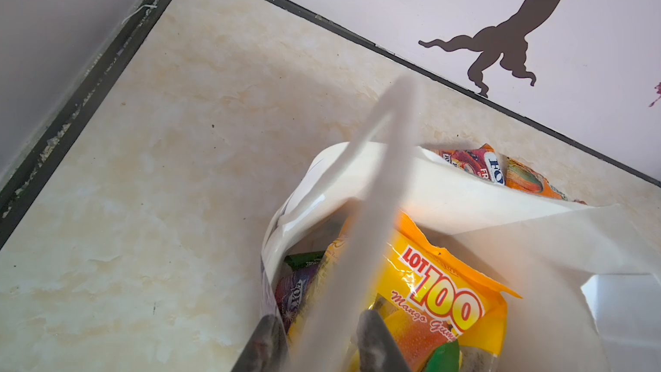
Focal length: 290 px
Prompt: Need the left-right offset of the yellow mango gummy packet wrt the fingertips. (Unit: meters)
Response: 0.083 right

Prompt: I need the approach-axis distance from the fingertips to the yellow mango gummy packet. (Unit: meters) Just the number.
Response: 0.072

